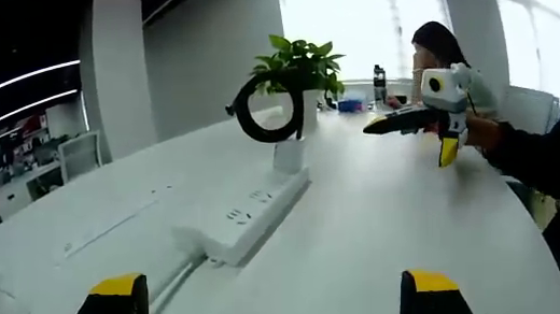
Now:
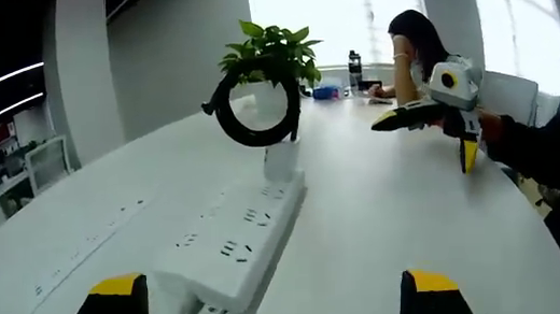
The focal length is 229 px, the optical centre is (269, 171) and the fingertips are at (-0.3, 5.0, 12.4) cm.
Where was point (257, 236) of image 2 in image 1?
[258, 208]
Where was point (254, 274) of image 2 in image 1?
[251, 234]
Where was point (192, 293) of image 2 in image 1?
[199, 246]
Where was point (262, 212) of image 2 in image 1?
[265, 193]
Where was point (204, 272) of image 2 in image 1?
[210, 227]
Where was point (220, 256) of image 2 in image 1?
[225, 218]
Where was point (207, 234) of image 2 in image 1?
[218, 204]
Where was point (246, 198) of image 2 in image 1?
[254, 184]
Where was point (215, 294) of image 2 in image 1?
[217, 244]
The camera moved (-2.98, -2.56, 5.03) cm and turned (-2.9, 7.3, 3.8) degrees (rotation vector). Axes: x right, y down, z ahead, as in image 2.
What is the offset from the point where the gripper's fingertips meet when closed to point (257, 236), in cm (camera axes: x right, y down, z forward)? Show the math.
Same point in image 1: (258, 208)
Lens distortion: small
With the camera's turn undone = (258, 208) rotated by (2.9, -7.3, -3.8) degrees = (231, 198)
Shift in y = 198 - 236 = -38 px
Pixels from centre = 198 - 171 = 27 px
Depth = (focal length × move down - pixels from centre × move ahead) / shift = (229 × (-2.56) - 27 × 5.03) / (-38) = (-586.24 - 135.81) / (-38) = -722.05 / (-38) = 19.0 cm
Right of the camera = (x - centre x) × depth / focal length = (257 - 269) × 19.0 / 229 = -1.0 cm
Down from the camera = (y - centre y) × depth / focal length = (236 - 171) × 19.0 / 229 = 5.4 cm
Offset = (right, down, depth) - fingertips = (-1.0, 5.4, 19.0) - (-0.3, 5.0, 12.4) = (-0.7, 0.4, 6.6) cm
Between the fingers? no
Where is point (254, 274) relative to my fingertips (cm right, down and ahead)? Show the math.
Same point in image 1: (251, 234)
Lens distortion: too large to triangulate
Depth ≈ 15.7 cm
Right of the camera ≈ -1.1 cm
Down from the camera ≈ 7.7 cm
Offset = (right, down, depth) - fingertips = (-1.1, 7.7, 15.7) - (-0.3, 5.0, 12.4) = (-0.8, 2.7, 3.3) cm
Between the fingers? no
